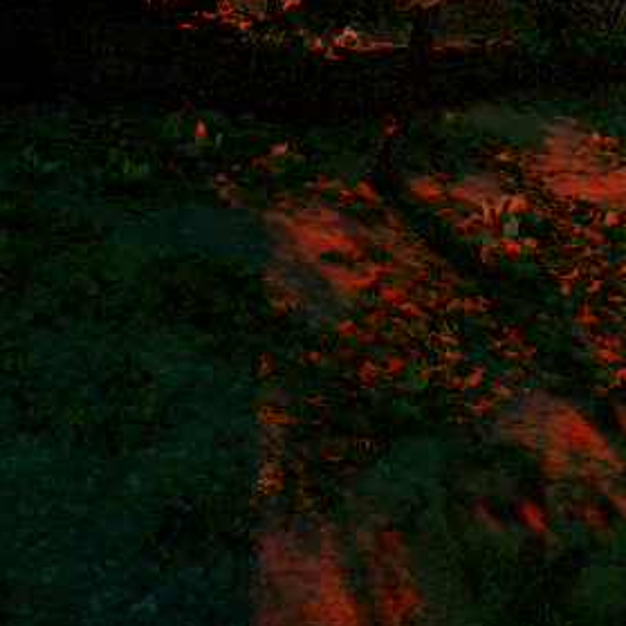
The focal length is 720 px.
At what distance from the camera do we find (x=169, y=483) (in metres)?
4.79

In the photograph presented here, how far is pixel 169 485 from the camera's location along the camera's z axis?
4.78 metres

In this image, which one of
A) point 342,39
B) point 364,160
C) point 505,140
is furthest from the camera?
point 342,39

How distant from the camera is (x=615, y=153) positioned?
12.7m

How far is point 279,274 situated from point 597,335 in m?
3.26

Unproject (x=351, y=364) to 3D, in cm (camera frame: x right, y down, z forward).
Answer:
(31, 44, 636)

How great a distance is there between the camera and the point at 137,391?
5.35 meters

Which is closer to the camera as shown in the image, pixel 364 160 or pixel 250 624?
pixel 250 624

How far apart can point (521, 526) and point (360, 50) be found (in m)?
8.83

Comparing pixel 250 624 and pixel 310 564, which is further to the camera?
pixel 310 564

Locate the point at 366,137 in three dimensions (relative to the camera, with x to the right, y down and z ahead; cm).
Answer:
(81, -274, 1117)

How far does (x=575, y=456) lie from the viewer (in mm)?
5992

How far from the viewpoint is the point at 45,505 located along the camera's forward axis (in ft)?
14.4

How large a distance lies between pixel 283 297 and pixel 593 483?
296 cm

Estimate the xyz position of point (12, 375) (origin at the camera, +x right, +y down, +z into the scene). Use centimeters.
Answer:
(-232, 48, 537)

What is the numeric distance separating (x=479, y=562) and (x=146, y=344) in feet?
9.94

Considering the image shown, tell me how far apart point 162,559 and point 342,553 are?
115cm

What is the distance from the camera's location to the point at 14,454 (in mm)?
4714

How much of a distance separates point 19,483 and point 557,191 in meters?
8.80

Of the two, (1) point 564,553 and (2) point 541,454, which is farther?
(2) point 541,454

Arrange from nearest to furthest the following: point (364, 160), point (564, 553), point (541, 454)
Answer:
point (564, 553) → point (541, 454) → point (364, 160)

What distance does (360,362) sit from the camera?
6.39 meters

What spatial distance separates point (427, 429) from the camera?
5854 mm
